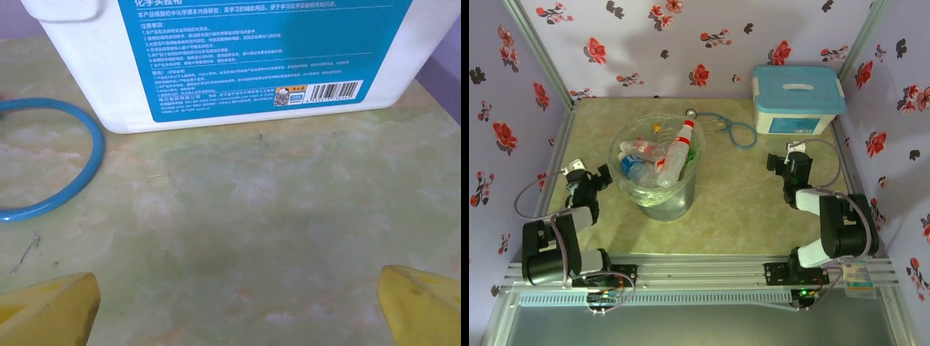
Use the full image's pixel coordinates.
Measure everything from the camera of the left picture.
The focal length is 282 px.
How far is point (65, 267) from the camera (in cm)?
17.5
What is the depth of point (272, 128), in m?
0.25
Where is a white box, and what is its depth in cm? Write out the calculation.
Position in the image: (238, 64)
Edges: (68, 66), (422, 66)
Size in pixels = 422 - 68 = 354 px
True size ≈ 26.9 cm
Distance = focal length × true size / size in pixels = 282 × 26.9 / 354 = 21.4 cm
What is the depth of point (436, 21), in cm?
19.2
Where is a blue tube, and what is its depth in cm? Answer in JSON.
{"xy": [50, 159], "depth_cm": 22.9}
